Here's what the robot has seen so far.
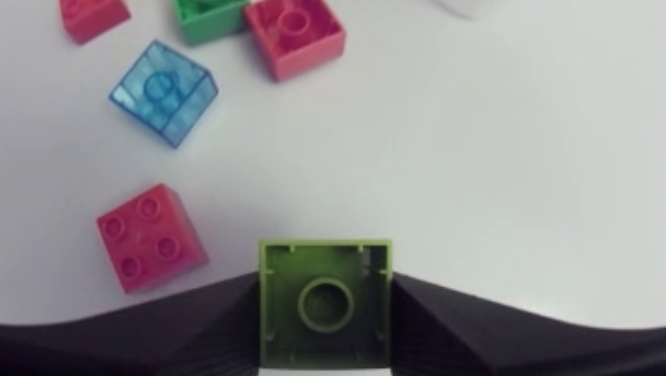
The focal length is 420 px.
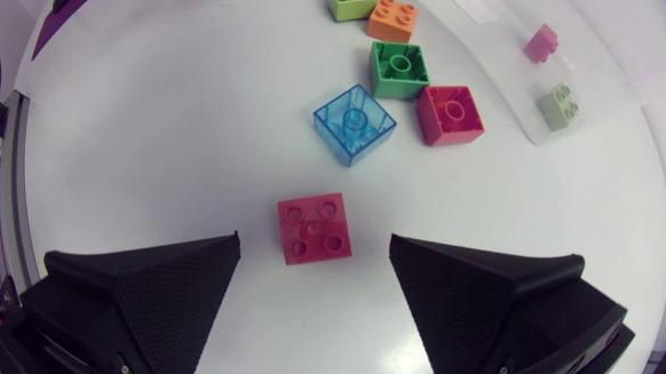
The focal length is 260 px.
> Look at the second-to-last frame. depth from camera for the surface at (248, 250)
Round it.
16 centimeters
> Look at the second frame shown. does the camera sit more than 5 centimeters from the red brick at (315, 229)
Yes
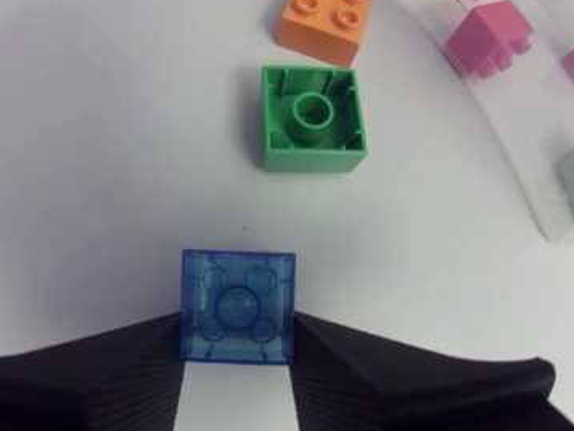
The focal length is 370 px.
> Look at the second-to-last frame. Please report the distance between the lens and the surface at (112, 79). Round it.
16 centimeters
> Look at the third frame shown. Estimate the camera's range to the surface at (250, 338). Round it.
9 centimeters
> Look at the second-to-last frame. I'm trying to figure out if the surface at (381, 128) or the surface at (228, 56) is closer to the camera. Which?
The surface at (381, 128)
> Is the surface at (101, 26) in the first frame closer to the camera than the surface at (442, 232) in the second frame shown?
No
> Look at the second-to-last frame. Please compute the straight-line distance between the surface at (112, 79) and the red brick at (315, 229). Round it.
23 centimeters
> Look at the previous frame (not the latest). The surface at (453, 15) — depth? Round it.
18 centimeters
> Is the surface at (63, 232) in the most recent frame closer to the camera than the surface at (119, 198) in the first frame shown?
Yes
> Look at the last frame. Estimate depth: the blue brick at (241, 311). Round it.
9 centimeters
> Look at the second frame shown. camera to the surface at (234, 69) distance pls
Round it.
16 centimeters
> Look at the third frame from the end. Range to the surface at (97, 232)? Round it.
16 centimeters
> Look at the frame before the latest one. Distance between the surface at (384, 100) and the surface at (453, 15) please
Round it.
13 centimeters
